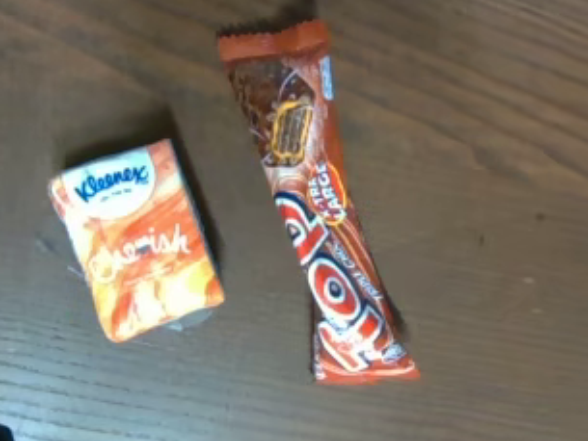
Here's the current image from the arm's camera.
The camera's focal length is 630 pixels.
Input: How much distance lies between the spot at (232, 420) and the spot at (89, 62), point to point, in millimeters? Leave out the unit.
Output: 181
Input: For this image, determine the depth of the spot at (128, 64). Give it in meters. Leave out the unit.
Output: 0.289
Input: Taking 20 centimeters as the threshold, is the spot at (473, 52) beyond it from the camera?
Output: yes
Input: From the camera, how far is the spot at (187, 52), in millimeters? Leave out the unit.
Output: 295
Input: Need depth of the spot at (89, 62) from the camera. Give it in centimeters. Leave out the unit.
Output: 28.5
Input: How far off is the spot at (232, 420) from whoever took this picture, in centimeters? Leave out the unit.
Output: 30.6
